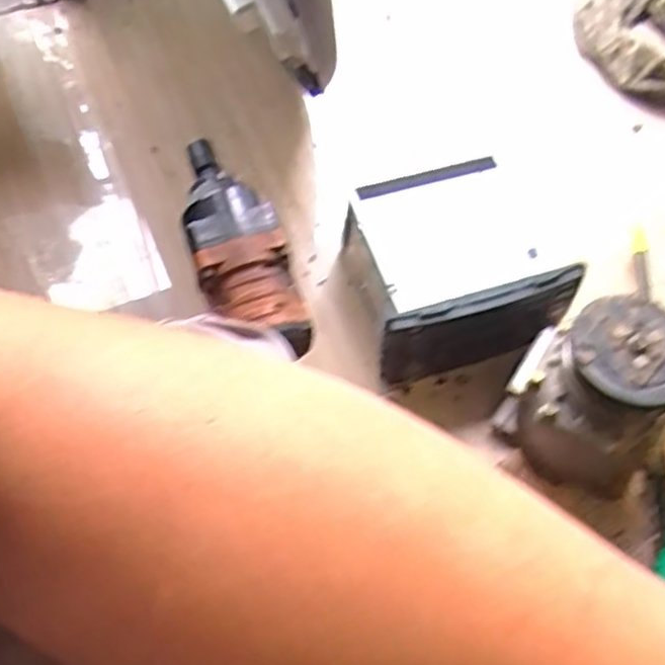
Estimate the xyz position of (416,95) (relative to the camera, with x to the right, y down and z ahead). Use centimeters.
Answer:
(11.9, -33.6, 103.6)

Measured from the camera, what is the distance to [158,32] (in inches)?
41.63

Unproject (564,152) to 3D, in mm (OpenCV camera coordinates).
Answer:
(316, -246, 1000)

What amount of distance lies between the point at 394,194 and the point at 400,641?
0.651 metres

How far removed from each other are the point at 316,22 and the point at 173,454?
64.0 centimetres

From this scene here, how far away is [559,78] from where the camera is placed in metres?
1.058

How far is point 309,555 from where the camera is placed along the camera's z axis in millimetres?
172

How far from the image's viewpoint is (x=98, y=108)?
2.982ft

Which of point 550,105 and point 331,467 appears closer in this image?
point 331,467

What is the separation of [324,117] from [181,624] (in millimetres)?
923

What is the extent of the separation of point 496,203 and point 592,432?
0.883 ft

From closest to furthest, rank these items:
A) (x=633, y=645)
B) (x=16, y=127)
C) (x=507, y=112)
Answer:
(x=633, y=645), (x=16, y=127), (x=507, y=112)

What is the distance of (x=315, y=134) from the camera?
995 millimetres

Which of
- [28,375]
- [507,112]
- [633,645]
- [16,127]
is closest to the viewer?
[28,375]

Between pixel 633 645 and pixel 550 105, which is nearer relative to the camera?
pixel 633 645

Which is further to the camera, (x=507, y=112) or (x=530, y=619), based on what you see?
(x=507, y=112)

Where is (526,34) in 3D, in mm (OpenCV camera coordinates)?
(293, -449, 1100)

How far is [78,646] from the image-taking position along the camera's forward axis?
0.182 m

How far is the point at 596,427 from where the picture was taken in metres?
0.662

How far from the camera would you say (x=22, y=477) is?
0.165 meters

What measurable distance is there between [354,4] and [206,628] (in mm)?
1028

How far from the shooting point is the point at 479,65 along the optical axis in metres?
1.071

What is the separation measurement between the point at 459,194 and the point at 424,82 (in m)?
0.324
